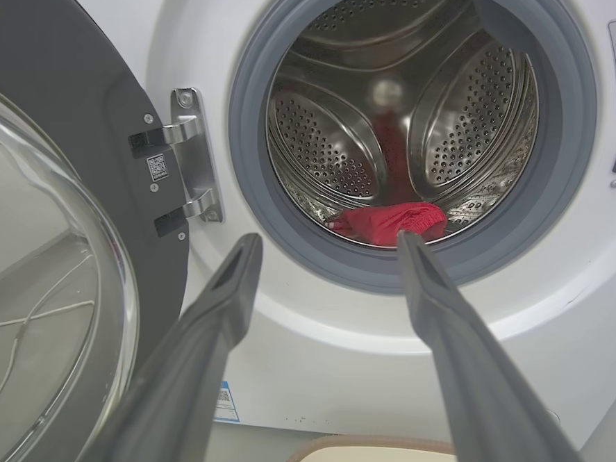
Would you say the spot at (267,224) or the spot at (64,328) is farther from the camera?
Answer:
The spot at (267,224).
which is nearer, the spot at (25,85) or the spot at (204,68)
Answer:
The spot at (25,85).
What's the camera's distance to the spot at (218,48)?
Answer:
12.0 in.
